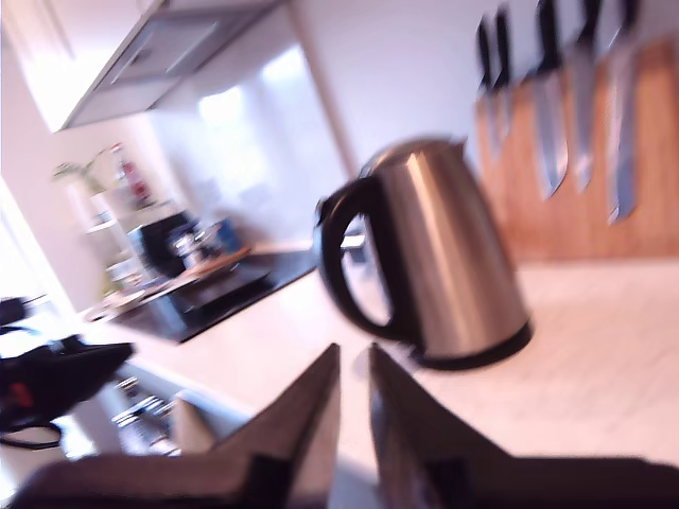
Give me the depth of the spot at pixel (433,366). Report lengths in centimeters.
Around 52.5 centimeters.
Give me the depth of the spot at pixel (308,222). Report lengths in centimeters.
Around 134.7 centimeters.
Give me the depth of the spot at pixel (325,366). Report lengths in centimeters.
Around 11.3 centimeters.
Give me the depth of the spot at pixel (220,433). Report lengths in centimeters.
Around 66.3 centimeters.
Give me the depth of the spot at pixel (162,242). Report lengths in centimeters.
Around 160.5 centimeters.
